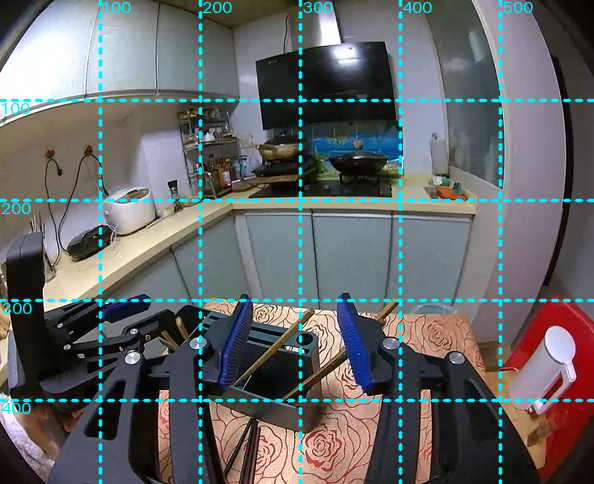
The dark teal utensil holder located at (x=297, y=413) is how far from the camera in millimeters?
Somewhere near 211 mm.
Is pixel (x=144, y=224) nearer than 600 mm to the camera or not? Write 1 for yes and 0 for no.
0
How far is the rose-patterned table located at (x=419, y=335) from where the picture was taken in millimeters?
It's 389 mm away.
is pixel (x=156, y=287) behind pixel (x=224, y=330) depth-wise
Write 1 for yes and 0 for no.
1
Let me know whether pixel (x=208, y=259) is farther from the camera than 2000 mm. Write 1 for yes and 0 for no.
0
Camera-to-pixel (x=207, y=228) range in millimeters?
Estimated at 1026 mm.
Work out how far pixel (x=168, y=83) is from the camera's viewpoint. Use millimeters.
I'd estimate 843 mm.
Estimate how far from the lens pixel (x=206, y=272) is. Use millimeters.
The camera is 1030 mm from pixel (x=206, y=272).
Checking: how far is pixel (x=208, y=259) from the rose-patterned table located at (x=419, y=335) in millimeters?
It's about 940 mm.
